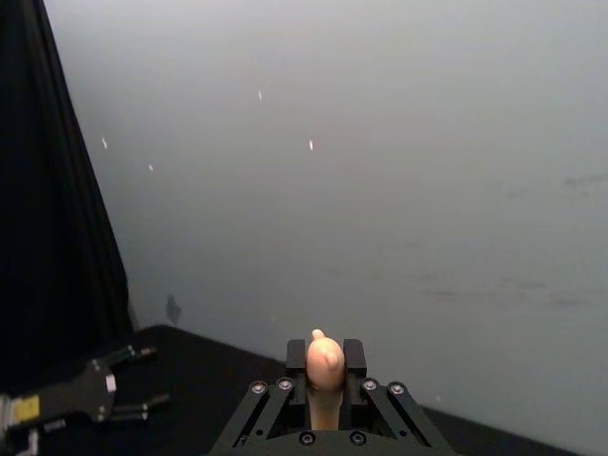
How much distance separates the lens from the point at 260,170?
0.605m

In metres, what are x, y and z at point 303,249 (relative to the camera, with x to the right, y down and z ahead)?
(-0.001, 0.032, 0.590)

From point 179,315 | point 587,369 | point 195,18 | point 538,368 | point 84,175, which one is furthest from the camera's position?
point 84,175

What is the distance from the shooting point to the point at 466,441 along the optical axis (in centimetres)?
43.8

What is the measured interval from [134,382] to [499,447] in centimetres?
59.6

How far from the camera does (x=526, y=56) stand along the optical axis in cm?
35.0

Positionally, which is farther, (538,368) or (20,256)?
(20,256)

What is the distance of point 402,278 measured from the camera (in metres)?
0.492

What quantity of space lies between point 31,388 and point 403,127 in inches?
32.71

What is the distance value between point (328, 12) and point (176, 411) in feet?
1.954

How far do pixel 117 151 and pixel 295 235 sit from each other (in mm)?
531

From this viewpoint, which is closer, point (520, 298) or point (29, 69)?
point (520, 298)

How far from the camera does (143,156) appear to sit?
0.812 metres

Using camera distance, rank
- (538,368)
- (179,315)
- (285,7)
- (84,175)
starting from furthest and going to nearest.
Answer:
(84,175) > (179,315) > (285,7) > (538,368)

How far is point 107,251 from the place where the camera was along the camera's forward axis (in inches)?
38.98

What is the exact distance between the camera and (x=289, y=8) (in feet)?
1.631

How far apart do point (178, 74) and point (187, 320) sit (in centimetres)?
51.1

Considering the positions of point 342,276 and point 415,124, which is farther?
point 342,276

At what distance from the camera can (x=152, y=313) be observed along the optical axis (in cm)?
97.3

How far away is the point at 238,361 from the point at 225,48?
1.716 ft

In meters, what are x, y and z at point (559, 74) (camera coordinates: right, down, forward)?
(0.224, -0.134, 0.338)

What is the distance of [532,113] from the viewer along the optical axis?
35.9 cm

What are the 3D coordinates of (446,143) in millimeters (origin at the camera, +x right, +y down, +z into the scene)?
(152, -91, 415)
